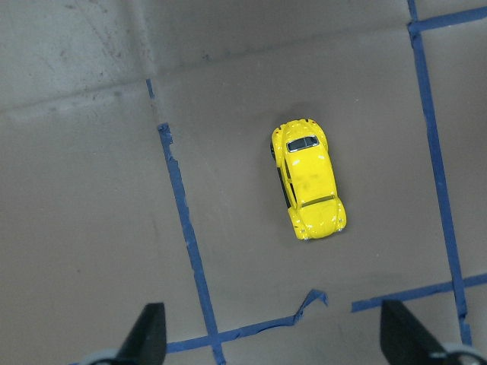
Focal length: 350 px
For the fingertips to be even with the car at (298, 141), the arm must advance fourteen centimetres.
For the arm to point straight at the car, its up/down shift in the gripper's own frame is eight centimetres up.
